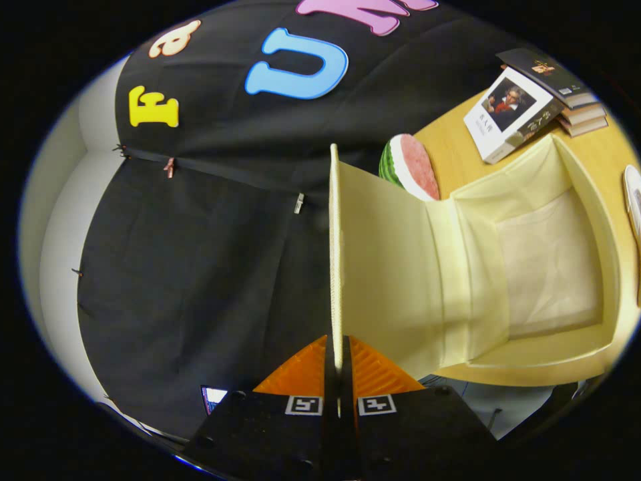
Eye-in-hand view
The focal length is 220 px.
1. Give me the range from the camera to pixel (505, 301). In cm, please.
26.4 centimeters
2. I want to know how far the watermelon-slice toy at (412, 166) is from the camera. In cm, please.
49.2 centimeters
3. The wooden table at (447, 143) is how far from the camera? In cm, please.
50.7 centimeters
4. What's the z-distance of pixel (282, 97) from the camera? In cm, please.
60.8 centimeters
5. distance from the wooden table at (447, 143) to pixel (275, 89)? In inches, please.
23.6 inches
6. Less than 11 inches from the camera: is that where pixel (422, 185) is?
no
